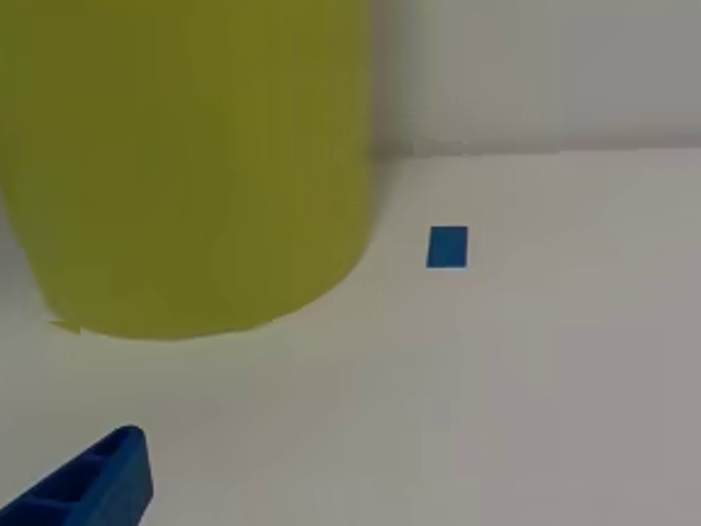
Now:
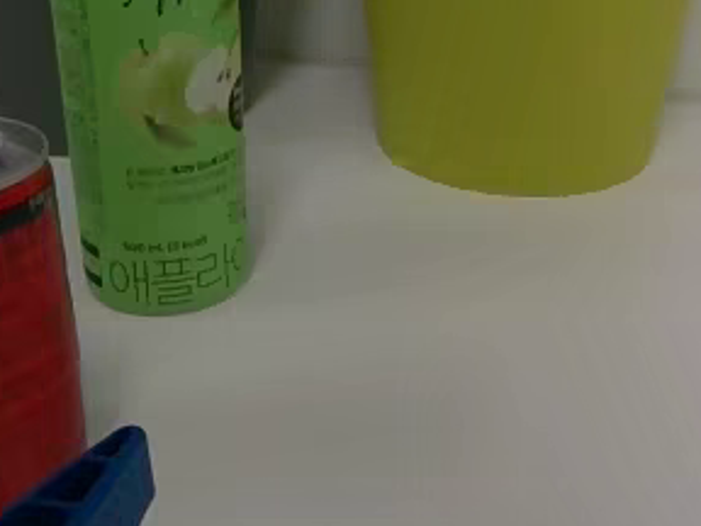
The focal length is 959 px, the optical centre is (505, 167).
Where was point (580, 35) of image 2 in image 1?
[223, 149]
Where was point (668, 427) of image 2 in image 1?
out of view
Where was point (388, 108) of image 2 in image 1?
[31, 250]
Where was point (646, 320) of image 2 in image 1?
[318, 506]
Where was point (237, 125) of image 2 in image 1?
out of view
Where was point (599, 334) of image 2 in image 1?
out of view
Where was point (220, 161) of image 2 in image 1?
out of view
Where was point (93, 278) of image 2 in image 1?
out of view
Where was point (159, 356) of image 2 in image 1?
out of view
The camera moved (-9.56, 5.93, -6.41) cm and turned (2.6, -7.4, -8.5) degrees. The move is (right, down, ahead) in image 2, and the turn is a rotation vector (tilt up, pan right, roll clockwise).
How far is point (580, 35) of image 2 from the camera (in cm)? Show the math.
Match in image 1: (223, 149)
Lens distortion: small
Without the rotation = (223, 149) rotated by (-2.6, 7.4, 8.5) degrees = (355, 161)
Disparity in x = 355 - 580 = -225 px
Pixels from centre = 355 - 505 = -150 px
Depth = (focal length × move right - pixels from centre × move ahead) / disparity = (959 × (-9.56) - (-150) × (-6.41)) / (-225) = (-9168.04 - 961.5) / (-225) = -10129.54 / (-225) = 45.0 cm
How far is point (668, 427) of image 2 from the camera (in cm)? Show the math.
Match in image 1: out of view, so can't triangulate
Depth ≈ 32.5 cm
